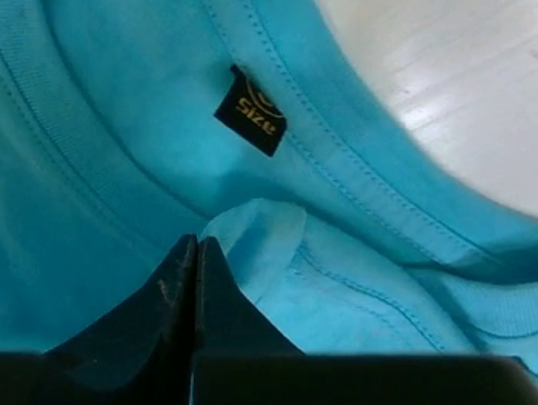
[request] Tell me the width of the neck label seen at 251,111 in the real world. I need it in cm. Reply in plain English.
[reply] The neck label seen at 251,111: about 1.6 centimetres.
